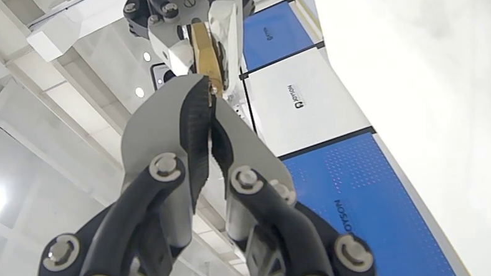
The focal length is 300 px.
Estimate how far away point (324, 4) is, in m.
0.634
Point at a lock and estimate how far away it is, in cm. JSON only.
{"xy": [202, 53], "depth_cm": 15.3}
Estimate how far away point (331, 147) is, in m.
2.551
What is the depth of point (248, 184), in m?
0.089
